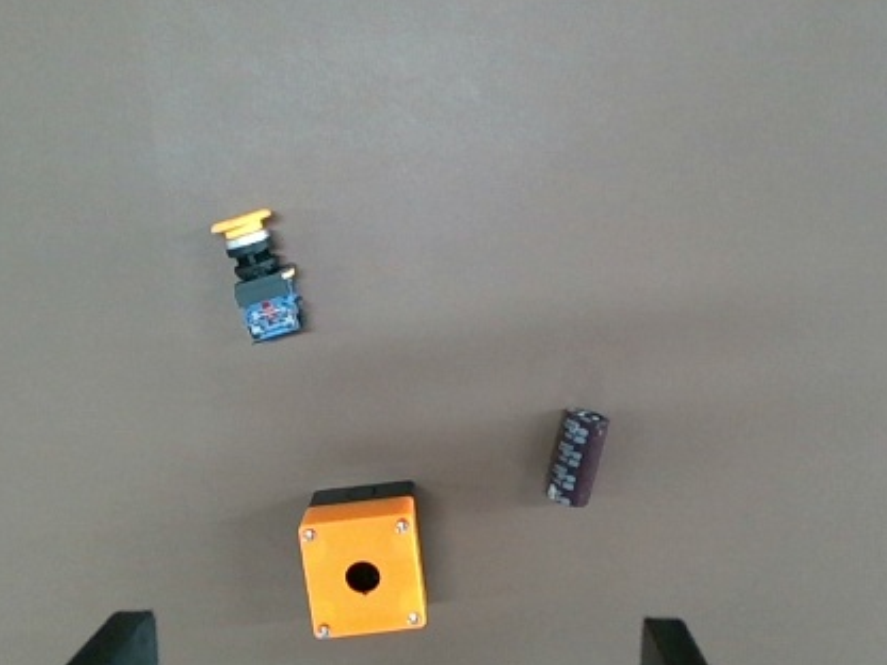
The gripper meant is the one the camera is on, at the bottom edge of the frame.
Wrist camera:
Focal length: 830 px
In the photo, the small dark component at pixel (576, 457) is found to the right of the gripper.
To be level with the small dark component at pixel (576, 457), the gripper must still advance 0.377 m.
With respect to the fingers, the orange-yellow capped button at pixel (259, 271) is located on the left.
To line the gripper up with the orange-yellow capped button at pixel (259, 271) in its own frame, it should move 0.114 m left and 0.060 m up.
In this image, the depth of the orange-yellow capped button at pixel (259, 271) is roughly 0.521 m.
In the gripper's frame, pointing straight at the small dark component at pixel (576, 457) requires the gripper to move down.
